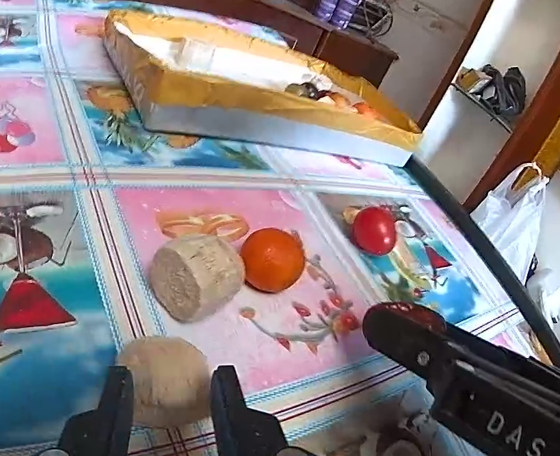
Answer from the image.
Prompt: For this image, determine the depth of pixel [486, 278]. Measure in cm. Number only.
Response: 35.0

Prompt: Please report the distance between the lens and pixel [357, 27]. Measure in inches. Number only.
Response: 59.1

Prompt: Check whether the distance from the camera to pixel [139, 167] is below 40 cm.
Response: yep

